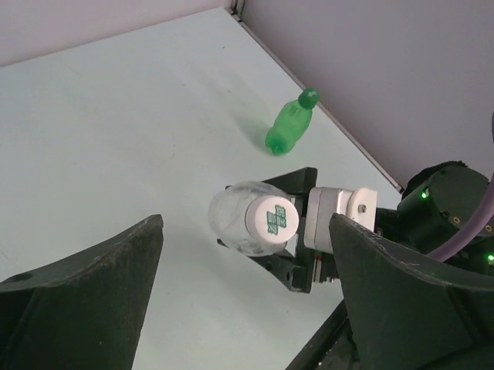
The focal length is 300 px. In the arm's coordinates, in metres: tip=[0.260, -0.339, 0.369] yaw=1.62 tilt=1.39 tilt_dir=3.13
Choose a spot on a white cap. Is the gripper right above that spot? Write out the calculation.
White cap: at (272, 216)
Going straight down, the gripper lands at: (180, 308)
Gap right in the picture ≈ 0.024 m
Gap up in the picture ≈ 0.016 m
Picture right, in the arm's axes = (cos(yaw), sin(yaw)) = (cos(1.62), sin(1.62)) = (-0.049, 0.999)
Picture up, in the arm's axes = (-sin(yaw), cos(yaw)) = (-0.999, -0.049)
Move = gap right × picture right + gap up × picture up = 0.024 × (-0.049, 0.999) + 0.016 × (-0.999, -0.049) = (-0.017, 0.023) m
Target = tip + move = (0.260, -0.339) + (-0.017, 0.023) = (0.243, -0.316) m
Length of the move = √((-0.017)² + 0.023²) = 0.029 m
Lined up (within 0.02 m)? 0.029 ≥ 0.02, so no
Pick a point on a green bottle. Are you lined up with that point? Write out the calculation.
Green bottle: at (292, 121)
Going straight down, the gripper lands at: (180, 308)
Gap right in the picture ≈ 0.157 m
Gap up in the picture ≈ 0.307 m
Picture right, in the arm's axes = (cos(yaw), sin(yaw)) = (cos(1.62), sin(1.62)) = (-0.049, 0.999)
Picture up, in the arm's axes = (-sin(yaw), cos(yaw)) = (-0.999, -0.049)
Move = gap right × picture right + gap up × picture up = 0.157 × (-0.049, 0.999) + 0.307 × (-0.999, -0.049) = (-0.314, 0.142) m
Target = tip + move = (0.260, -0.339) + (-0.314, 0.142) = (-0.054, -0.197) m
Length of the move = √((-0.314)² + 0.142²) = 0.345 m
Lined up (within 0.02 m)? 0.345 ≥ 0.02, so no
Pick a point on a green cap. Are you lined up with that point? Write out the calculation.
Green cap: at (309, 96)
Going straight down, the gripper lands at: (180, 308)
Gap right in the picture ≈ 0.163 m
Gap up in the picture ≈ 0.310 m
Picture right, in the arm's axes = (cos(yaw), sin(yaw)) = (cos(1.62), sin(1.62)) = (-0.049, 0.999)
Picture up, in the arm's axes = (-sin(yaw), cos(yaw)) = (-0.999, -0.049)
Move = gap right × picture right + gap up × picture up = 0.163 × (-0.049, 0.999) + 0.310 × (-0.999, -0.049) = (-0.318, 0.148) m
Target = tip + move = (0.260, -0.339) + (-0.318, 0.148) = (-0.058, -0.191) m
Length of the move = √((-0.318)² + 0.148²) = 0.351 m
Lined up (within 0.02 m)? 0.351 ≥ 0.02, so no
